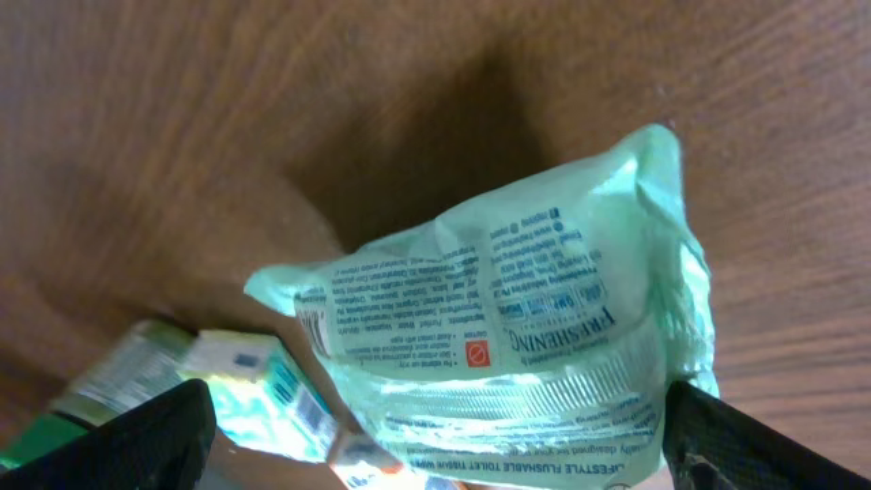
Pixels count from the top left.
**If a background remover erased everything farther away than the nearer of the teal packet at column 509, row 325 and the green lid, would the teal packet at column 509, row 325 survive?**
yes

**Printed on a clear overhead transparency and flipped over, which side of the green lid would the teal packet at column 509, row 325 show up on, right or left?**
left

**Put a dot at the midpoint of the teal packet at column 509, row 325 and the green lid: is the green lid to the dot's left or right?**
left

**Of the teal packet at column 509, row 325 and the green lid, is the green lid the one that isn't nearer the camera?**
yes

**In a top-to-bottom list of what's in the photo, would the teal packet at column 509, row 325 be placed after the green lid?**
no

